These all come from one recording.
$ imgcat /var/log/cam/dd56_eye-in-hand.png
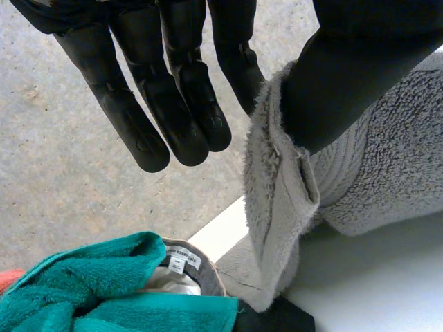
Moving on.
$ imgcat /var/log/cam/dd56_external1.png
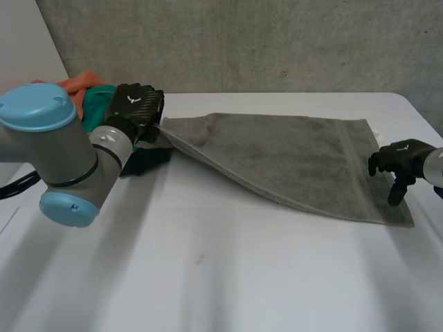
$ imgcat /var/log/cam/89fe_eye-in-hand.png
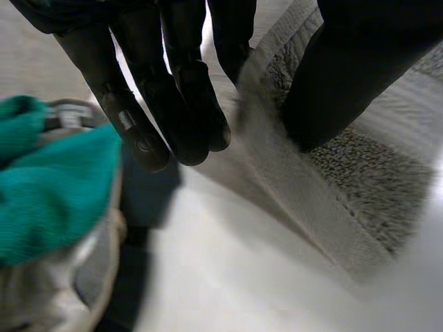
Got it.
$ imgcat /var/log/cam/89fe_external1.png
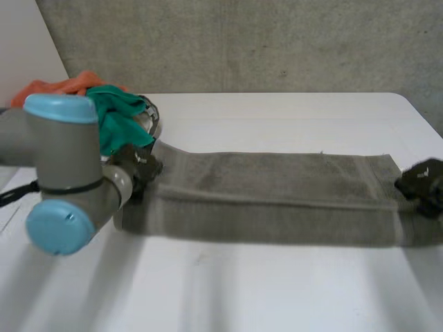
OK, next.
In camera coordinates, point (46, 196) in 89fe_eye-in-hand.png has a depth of 23.0 cm.
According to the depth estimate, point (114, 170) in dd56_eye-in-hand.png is 53.8 cm from the camera.
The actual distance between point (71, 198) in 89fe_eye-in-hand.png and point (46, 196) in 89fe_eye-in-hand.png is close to 2.4 cm.
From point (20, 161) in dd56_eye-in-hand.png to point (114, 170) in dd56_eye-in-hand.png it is 16.3 cm.
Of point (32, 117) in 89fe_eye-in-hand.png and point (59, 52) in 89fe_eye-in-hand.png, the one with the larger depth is point (59, 52) in 89fe_eye-in-hand.png.
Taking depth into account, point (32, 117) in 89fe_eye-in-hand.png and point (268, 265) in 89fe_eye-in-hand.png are 27.0 cm apart.
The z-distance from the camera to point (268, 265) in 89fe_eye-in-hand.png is 18.7 cm.
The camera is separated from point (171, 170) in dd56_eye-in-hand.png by 56.9 cm.
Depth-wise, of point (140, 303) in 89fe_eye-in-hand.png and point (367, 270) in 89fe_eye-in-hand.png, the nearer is point (367, 270) in 89fe_eye-in-hand.png.
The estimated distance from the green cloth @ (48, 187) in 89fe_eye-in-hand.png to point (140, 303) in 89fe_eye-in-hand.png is 13.2 cm.
